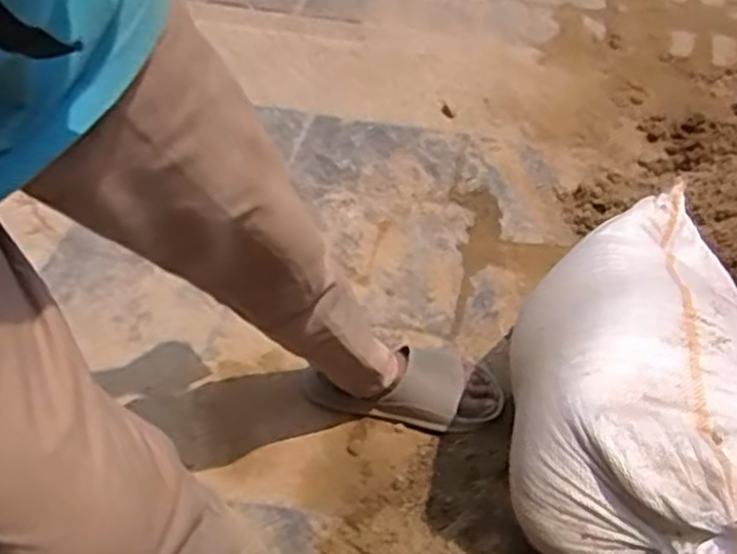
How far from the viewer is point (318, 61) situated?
5.406ft

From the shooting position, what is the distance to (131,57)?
0.514m

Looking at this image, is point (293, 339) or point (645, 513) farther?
point (293, 339)

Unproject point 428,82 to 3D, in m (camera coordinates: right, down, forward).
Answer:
(0.135, -0.379, 1.575)

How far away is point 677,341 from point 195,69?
0.466 m

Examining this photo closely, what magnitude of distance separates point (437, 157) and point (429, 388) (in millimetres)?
553

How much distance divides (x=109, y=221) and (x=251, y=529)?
0.520 m

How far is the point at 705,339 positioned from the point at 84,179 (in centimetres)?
53.8

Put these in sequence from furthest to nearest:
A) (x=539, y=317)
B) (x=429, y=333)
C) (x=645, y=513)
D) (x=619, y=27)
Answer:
(x=619, y=27) > (x=429, y=333) > (x=539, y=317) > (x=645, y=513)

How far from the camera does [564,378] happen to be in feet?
2.202

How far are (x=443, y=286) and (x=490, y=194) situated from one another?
0.238 meters

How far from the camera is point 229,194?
626 millimetres

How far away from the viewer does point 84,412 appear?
50.3cm

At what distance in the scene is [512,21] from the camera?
1717 mm

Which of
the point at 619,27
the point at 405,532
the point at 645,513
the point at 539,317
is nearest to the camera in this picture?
the point at 645,513

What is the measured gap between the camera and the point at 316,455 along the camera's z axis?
3.385 feet

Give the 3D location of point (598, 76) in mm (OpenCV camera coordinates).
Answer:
(478, -405, 1537)

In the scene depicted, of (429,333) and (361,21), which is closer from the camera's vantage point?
(429,333)

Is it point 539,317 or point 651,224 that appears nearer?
point 539,317

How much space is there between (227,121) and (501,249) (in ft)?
2.437

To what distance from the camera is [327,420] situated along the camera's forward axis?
1063 millimetres

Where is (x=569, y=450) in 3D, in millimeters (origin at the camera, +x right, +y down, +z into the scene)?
(180, 155, 640)

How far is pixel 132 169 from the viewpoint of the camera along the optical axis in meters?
0.559
